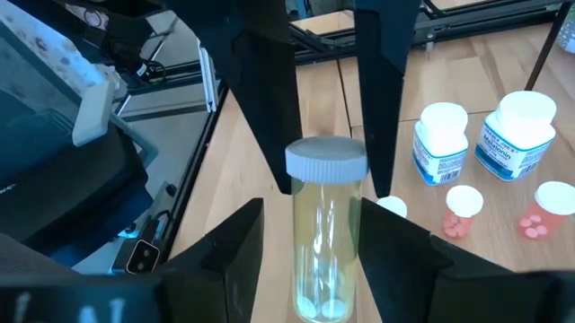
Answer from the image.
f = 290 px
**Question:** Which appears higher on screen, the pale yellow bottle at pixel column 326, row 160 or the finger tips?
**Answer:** the pale yellow bottle at pixel column 326, row 160

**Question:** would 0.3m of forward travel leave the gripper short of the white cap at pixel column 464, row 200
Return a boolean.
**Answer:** false

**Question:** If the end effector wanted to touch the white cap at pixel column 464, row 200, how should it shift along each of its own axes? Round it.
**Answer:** 14cm right, then 6cm down, then 12cm forward

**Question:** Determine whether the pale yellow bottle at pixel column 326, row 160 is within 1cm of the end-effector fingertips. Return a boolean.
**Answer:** false

